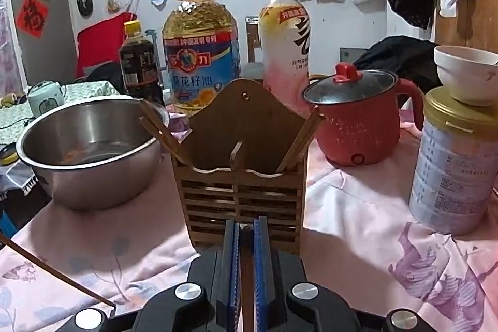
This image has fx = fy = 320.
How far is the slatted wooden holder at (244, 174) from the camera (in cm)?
33.6
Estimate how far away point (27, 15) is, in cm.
218.4
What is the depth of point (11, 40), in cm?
203.8
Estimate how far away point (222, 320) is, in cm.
7.1
